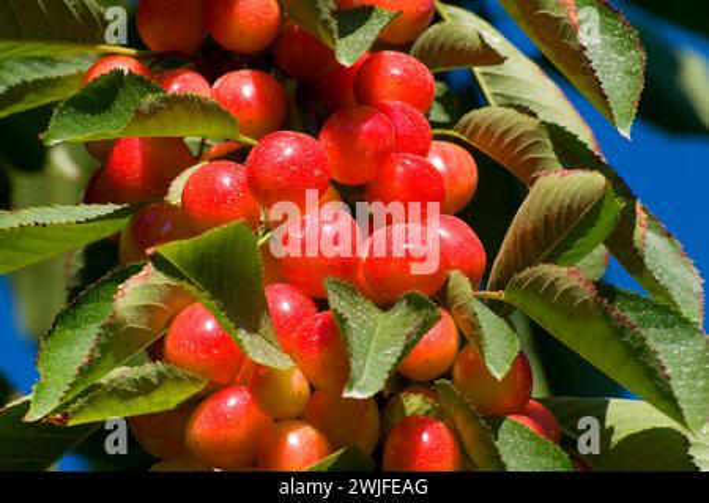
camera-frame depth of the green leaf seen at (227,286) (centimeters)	52.2
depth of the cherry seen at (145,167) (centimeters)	60.8
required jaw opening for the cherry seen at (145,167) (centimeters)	2.5
